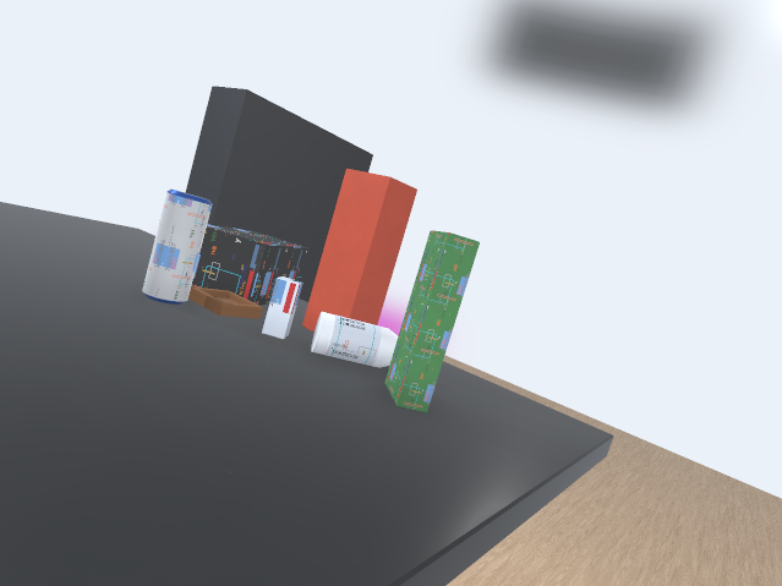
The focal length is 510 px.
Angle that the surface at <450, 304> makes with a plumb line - 0 degrees
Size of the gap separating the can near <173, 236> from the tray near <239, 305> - 0.014 m
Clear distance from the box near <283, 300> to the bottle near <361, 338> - 0.032 m
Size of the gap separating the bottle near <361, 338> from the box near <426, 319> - 0.037 m
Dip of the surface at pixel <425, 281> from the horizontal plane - 90 degrees
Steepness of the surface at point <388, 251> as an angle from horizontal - 90 degrees
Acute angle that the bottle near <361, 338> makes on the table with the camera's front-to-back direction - 76 degrees
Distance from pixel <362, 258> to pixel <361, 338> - 0.123 m
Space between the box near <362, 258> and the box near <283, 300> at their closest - 0.062 m
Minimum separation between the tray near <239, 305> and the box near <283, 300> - 0.047 m
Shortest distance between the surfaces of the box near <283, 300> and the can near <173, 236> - 0.108 m
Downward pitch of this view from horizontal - 6 degrees
